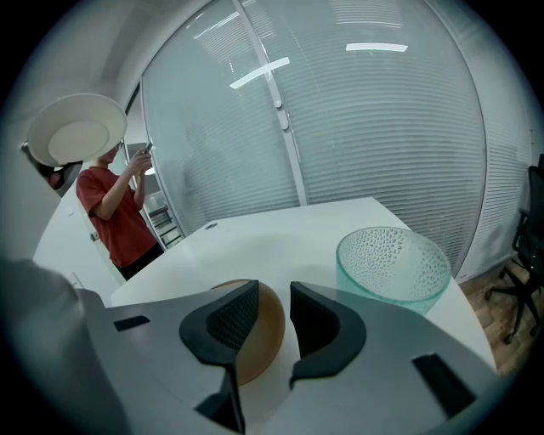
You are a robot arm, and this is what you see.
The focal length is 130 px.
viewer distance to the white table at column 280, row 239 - 31 cm
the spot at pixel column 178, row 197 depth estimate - 88 cm
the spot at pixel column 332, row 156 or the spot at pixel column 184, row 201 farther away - the spot at pixel column 184, row 201
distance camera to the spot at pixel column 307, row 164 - 50 cm
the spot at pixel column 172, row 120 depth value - 61 cm
